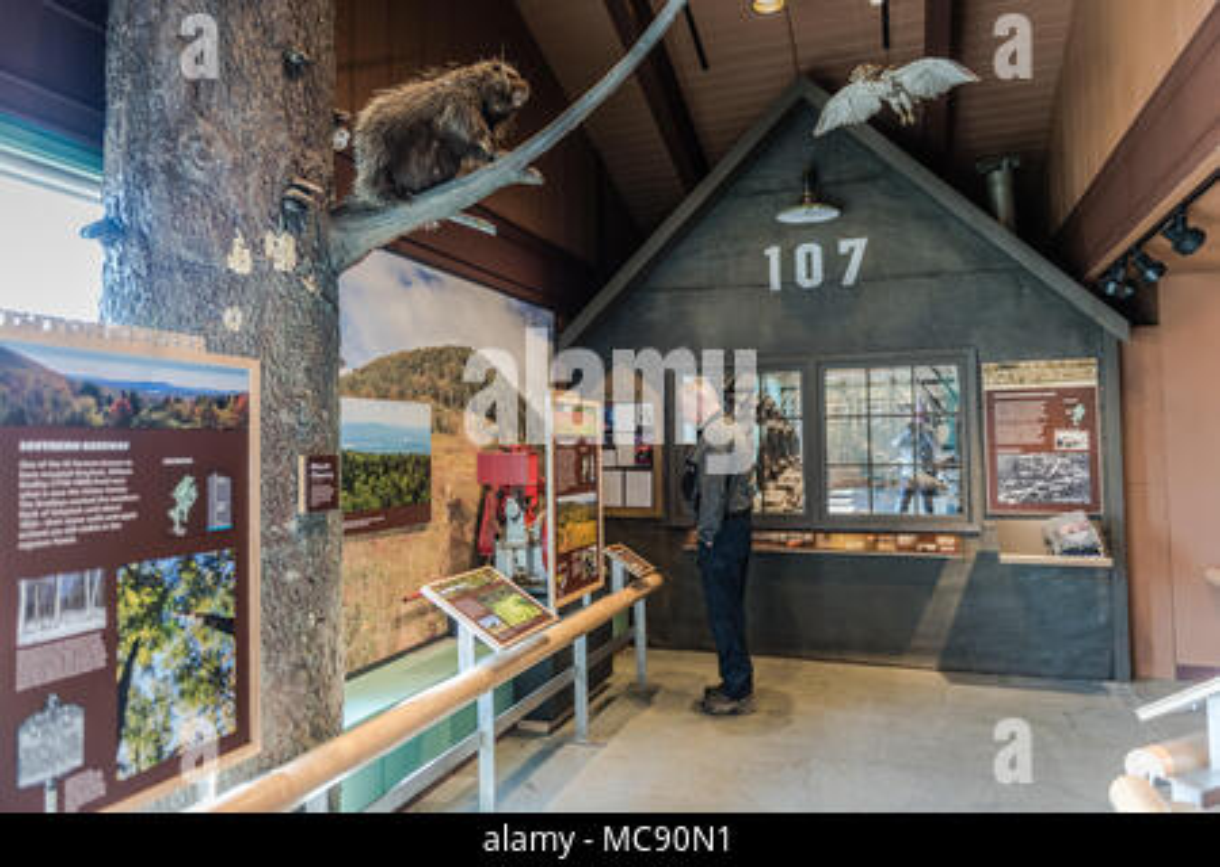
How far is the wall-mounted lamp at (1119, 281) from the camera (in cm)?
475.8
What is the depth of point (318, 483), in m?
2.04
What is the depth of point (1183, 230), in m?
3.81
